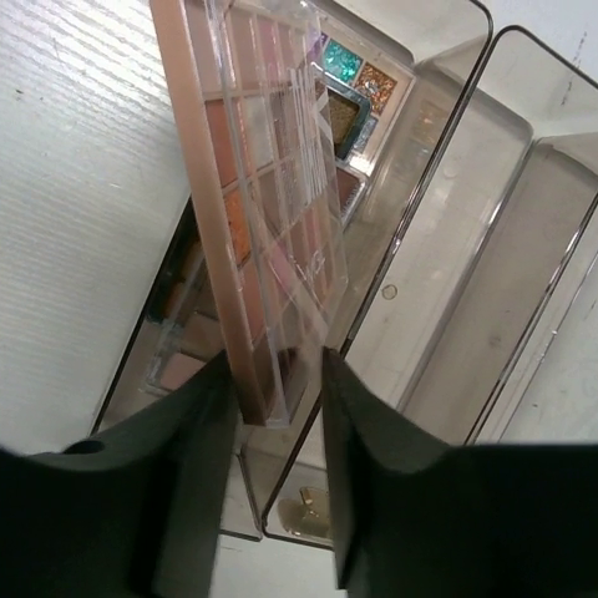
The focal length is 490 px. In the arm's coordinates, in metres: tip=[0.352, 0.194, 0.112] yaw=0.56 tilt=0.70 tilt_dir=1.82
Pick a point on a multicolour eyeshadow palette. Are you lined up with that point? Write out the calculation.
Multicolour eyeshadow palette: at (248, 96)
Going straight down, the gripper lands at: (279, 360)
Offset right in the image ≈ -0.012 m
Offset up in the image ≈ 0.071 m
Image right, in the arm's axes = (cos(yaw), sin(yaw)) = (cos(0.56), sin(0.56)) = (0.847, 0.531)
Image up, in the arm's axes = (-sin(yaw), cos(yaw)) = (-0.531, 0.847)
Move = offset right · image right + offset up · image up = -0.012 · (0.847, 0.531) + 0.071 · (-0.531, 0.847) = (-0.048, 0.054) m
Target = tip + move = (0.352, 0.194) + (-0.048, 0.054) = (0.304, 0.248) m
Distance to move = √((-0.048)² + 0.054²) = 0.072 m
Lined up (within 0.02 m)? 0.072 ≥ 0.02, so no
